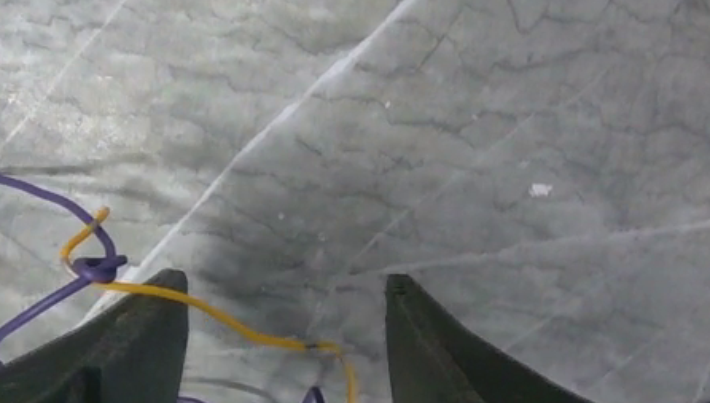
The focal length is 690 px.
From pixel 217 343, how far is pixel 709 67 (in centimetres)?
12.3

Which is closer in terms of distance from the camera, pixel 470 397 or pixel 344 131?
pixel 470 397

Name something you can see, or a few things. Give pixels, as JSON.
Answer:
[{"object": "yellow wire", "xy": [236, 317]}]

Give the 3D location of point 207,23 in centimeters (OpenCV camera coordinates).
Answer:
(-3.0, -3.6, 13.8)

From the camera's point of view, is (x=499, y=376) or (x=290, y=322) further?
(x=290, y=322)

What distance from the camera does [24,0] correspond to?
13.6 centimetres

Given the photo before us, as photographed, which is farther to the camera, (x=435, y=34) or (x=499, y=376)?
(x=435, y=34)

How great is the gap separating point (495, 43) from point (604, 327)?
0.071 meters

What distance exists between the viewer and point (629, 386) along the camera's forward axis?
169 mm

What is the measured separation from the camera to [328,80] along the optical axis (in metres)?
0.142

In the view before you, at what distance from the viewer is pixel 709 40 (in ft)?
0.458

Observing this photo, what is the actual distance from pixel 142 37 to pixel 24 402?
8.6 cm

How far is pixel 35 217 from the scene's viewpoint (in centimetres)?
15.3

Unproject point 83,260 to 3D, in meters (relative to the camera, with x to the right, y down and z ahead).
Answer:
(-0.063, 0.014, 0.155)

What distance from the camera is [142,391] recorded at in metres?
0.106

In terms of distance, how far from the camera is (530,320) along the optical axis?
0.533ft

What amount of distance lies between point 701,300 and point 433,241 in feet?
0.204

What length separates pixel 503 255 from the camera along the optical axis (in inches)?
6.17
